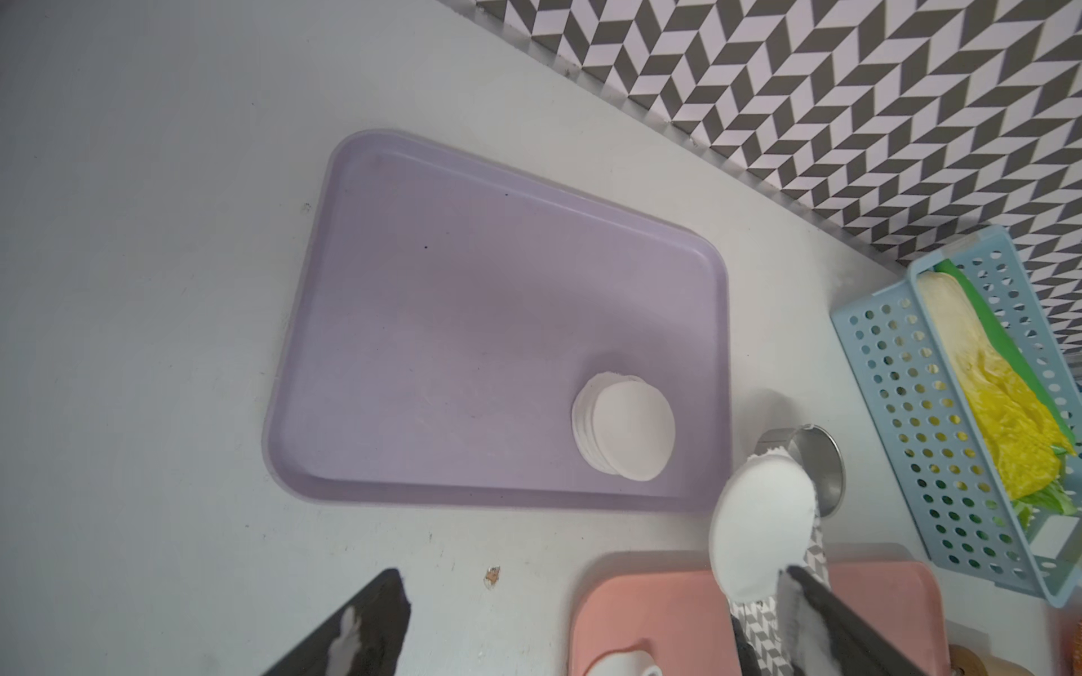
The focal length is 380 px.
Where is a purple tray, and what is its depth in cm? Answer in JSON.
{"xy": [468, 321], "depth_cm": 28.1}
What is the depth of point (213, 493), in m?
0.21
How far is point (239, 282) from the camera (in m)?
0.24
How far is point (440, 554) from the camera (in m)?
0.24
